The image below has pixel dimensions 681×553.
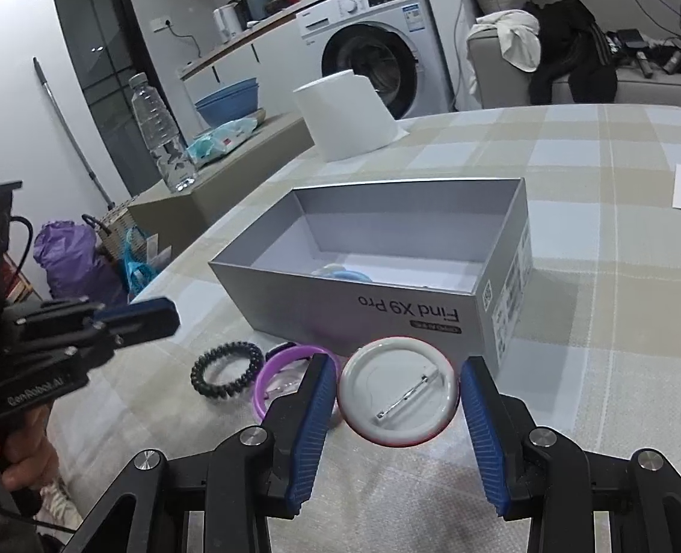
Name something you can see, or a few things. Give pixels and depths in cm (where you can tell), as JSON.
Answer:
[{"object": "white paper roll", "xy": [350, 116], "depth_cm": 49.1}, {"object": "open grey box", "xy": [389, 296], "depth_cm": 15.4}, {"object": "purple bangle", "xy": [281, 381]}, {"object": "water bottle", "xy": [160, 133]}, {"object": "round white pin badge", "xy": [399, 392], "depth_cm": 12.2}, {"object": "black coil hair tie", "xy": [226, 368]}]

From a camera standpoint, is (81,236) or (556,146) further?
(81,236)

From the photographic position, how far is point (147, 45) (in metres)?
1.85

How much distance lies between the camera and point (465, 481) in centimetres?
13.3

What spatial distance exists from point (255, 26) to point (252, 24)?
5.4 centimetres

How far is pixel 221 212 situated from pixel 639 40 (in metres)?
1.28

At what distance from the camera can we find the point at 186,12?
1.98 meters

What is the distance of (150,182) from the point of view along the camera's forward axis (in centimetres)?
215.9

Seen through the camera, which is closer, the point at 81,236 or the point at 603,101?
the point at 603,101

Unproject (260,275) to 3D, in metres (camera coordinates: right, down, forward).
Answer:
(-0.046, 0.000, 0.207)

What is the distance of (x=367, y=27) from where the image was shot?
4.009ft

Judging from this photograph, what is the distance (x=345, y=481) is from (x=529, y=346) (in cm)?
11.5

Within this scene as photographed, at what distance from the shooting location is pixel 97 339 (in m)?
0.16

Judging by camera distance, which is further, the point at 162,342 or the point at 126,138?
the point at 126,138

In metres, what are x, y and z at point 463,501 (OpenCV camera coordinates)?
(0.047, 0.093, 0.126)

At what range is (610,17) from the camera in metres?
0.95

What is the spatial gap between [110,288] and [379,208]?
129.4 cm

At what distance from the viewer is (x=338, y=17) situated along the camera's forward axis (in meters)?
1.28
